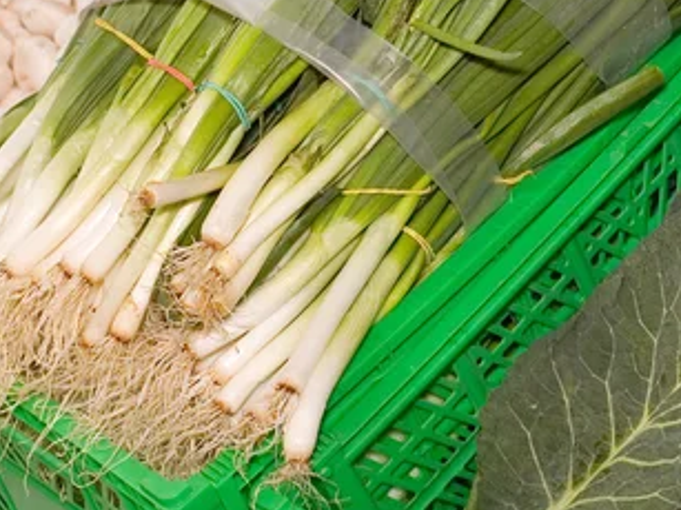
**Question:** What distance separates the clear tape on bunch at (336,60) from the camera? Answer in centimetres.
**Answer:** 137.6 centimetres

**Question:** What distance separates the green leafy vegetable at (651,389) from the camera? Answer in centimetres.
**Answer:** 126.4 centimetres

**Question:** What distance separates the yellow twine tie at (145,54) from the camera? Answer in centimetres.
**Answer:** 142.8 centimetres

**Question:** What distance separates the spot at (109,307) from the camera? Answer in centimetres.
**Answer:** 133.1 centimetres

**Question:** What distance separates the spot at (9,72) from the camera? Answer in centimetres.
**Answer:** 179.3 centimetres

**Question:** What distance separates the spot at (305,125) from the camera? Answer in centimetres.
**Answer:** 138.0 centimetres

